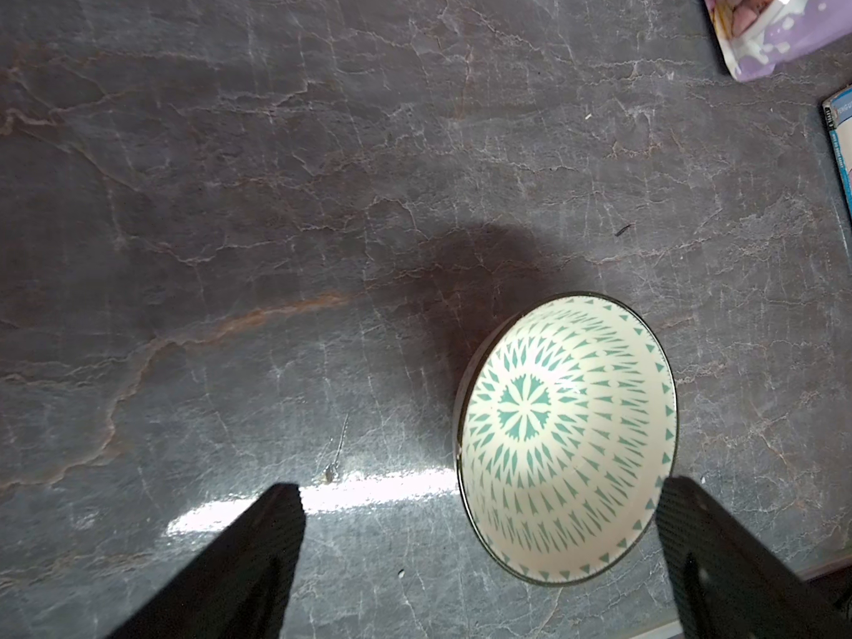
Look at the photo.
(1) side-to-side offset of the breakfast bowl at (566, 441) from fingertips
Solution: From here, 4.8 cm right.
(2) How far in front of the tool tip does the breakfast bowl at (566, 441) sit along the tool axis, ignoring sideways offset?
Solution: I'd say 10.4 cm.
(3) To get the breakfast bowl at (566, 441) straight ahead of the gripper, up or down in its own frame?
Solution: It's down in the gripper's frame.
